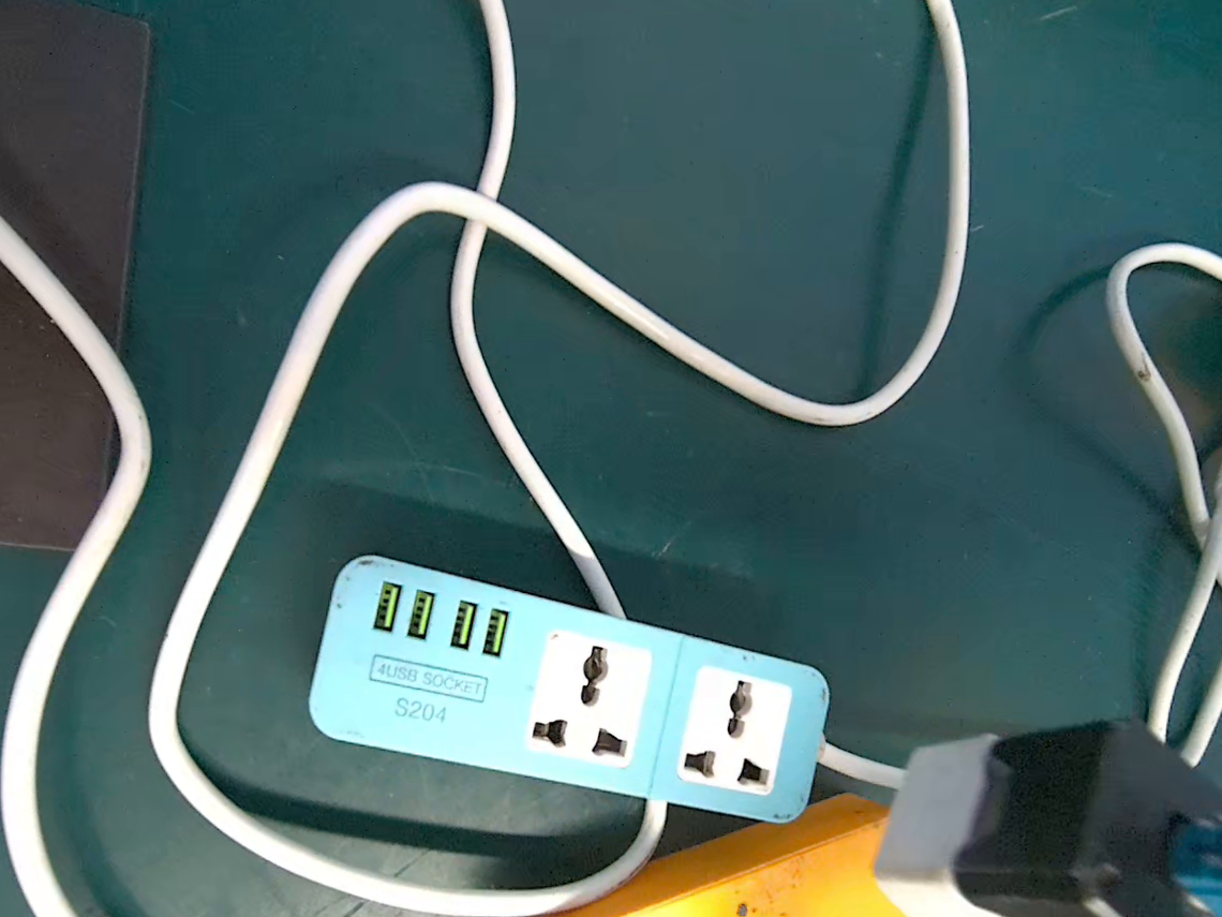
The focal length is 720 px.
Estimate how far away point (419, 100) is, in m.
0.230
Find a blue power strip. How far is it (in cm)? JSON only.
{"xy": [564, 691], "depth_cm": 20.2}
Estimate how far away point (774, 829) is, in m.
0.244
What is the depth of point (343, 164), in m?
0.223
